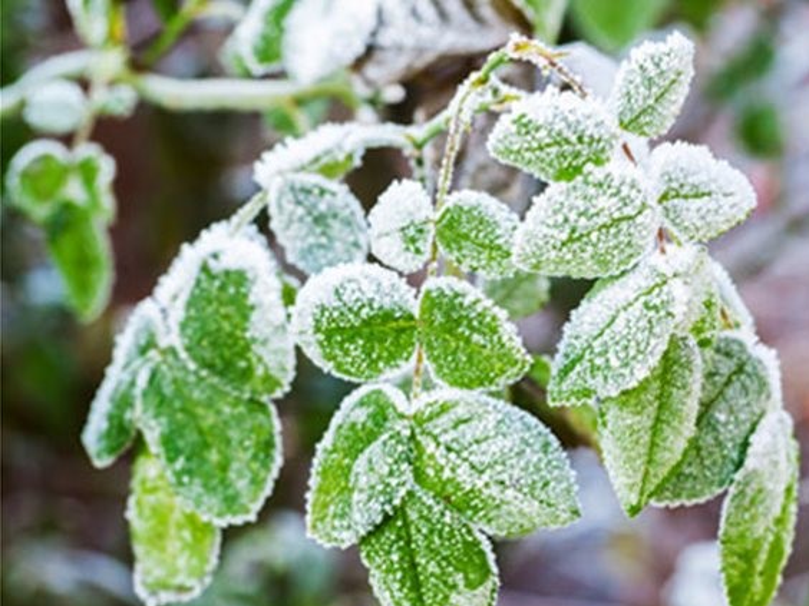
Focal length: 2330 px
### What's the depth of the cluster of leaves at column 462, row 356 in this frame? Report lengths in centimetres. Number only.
34.2

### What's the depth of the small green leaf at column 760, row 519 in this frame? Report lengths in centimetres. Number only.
35.1

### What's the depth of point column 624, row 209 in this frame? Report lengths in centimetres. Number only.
33.6

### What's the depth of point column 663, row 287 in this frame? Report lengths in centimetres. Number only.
33.2

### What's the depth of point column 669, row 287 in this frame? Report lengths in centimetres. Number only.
33.2

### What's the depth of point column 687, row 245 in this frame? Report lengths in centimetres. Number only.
33.9

